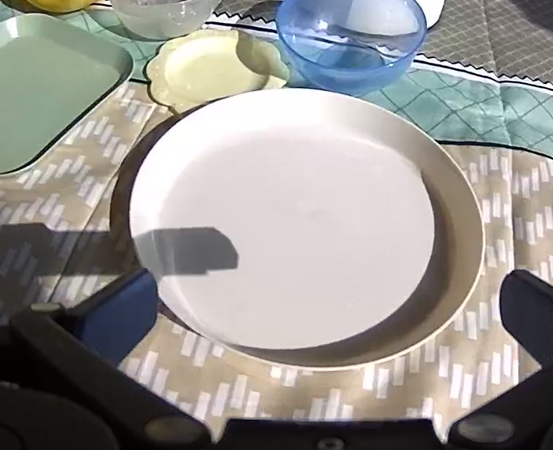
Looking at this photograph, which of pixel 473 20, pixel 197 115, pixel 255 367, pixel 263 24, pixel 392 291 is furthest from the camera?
pixel 473 20

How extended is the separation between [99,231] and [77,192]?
1.22 inches

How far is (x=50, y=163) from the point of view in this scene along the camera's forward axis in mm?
303

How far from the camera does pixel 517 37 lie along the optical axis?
0.434m

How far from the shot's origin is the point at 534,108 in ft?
1.202

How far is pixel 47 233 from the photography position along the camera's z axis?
0.272m

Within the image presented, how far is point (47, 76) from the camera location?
1.140 feet

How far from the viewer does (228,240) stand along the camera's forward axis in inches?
11.16

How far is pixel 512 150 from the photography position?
13.11 inches

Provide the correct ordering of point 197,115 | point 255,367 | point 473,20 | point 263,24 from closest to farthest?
point 255,367, point 197,115, point 263,24, point 473,20

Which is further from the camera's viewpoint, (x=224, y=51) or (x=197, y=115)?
(x=224, y=51)

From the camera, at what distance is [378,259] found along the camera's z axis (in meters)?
0.284

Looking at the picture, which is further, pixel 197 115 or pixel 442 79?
pixel 442 79

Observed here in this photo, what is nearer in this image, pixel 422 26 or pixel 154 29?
pixel 422 26

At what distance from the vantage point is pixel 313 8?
1.232 ft

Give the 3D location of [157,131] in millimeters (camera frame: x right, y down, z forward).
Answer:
(-75, -57, 327)

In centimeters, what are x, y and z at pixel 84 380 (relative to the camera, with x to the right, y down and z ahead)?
(-2.7, 2.2, 7.0)

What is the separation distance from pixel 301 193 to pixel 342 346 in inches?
3.83

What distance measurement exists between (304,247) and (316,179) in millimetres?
50

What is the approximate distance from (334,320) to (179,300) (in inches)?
2.99

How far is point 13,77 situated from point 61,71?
0.037 meters

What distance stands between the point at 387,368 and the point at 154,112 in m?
0.214

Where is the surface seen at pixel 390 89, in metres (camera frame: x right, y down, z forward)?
(0.081, -0.096, 0.366)
